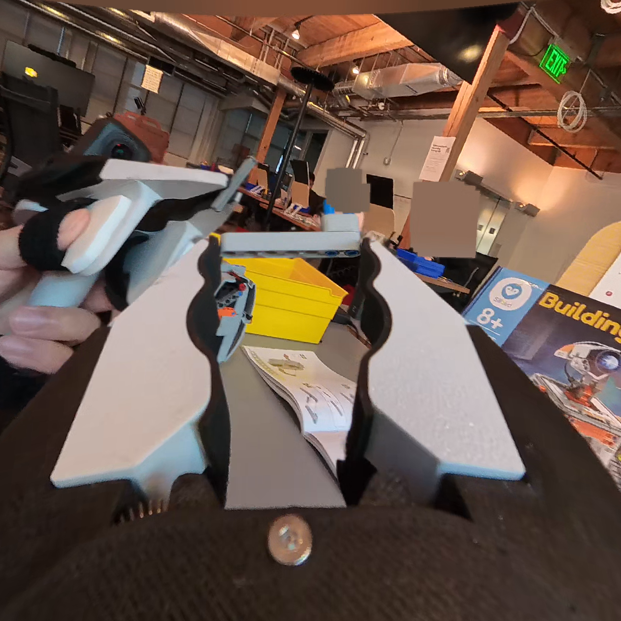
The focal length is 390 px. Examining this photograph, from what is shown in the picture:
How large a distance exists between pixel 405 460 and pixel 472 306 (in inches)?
18.14

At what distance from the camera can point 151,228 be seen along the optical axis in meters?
0.207

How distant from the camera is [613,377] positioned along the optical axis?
37.2cm

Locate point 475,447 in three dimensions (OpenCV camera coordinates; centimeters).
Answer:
(2.8, 2.2, 6.9)

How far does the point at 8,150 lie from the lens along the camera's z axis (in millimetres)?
1825

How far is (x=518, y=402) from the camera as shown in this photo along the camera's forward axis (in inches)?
3.02

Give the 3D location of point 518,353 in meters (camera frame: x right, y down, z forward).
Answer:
(0.223, 0.042, 0.432)

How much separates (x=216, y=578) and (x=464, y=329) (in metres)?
0.070

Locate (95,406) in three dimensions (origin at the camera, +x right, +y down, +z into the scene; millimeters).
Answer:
(-40, 17, 73)

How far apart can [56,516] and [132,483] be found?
1.1 centimetres

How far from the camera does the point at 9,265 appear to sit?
0.176 meters

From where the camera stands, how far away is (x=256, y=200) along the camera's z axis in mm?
4472

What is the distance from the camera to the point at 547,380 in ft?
1.324

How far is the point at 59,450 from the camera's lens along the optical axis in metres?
0.066

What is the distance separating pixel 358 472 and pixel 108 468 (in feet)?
1.067

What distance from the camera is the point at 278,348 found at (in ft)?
1.911

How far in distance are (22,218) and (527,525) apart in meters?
0.265
